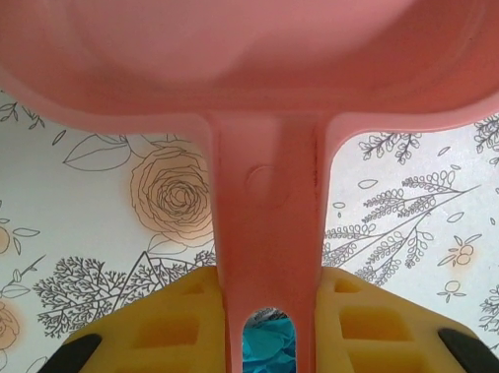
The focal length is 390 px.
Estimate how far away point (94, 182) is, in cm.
14.4
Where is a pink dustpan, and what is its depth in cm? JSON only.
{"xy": [268, 35], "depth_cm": 10.9}
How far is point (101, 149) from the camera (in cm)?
14.0
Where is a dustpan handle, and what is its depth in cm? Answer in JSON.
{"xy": [270, 170], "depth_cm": 7.5}
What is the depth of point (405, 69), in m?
0.11
